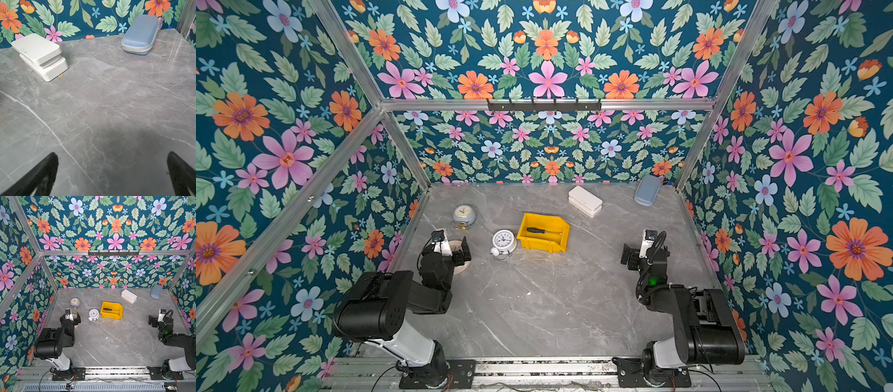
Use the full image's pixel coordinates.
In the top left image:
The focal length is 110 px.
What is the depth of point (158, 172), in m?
0.145
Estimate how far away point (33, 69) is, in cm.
27.4
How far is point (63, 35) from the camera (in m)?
0.393
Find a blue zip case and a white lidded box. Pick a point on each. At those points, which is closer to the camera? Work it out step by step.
Blue zip case: pixel (139, 35), depth ≈ 28.4 cm
White lidded box: pixel (40, 54), depth ≈ 22.9 cm
Comparison: 22.9 < 28.4
Closer: white lidded box
